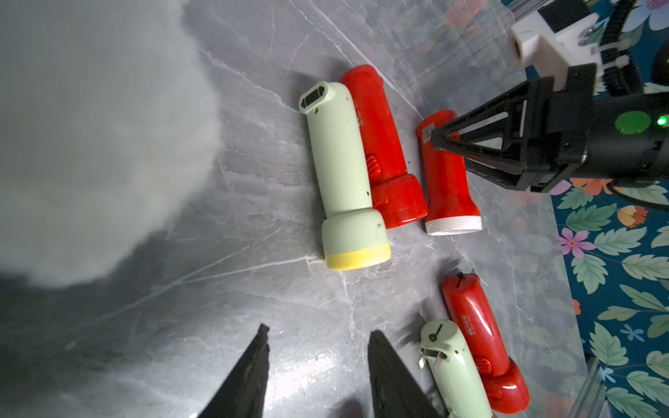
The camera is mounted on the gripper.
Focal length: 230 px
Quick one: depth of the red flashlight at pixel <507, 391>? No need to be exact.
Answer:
0.22m, roughly.
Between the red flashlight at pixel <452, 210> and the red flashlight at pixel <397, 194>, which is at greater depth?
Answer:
I'd go with the red flashlight at pixel <452, 210>.
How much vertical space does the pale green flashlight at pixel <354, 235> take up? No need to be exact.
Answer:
Its top is 0.04m up.
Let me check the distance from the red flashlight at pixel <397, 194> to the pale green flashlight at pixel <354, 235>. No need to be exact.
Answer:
About 0.05m.
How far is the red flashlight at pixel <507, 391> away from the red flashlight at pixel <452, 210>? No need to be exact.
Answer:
About 0.17m.
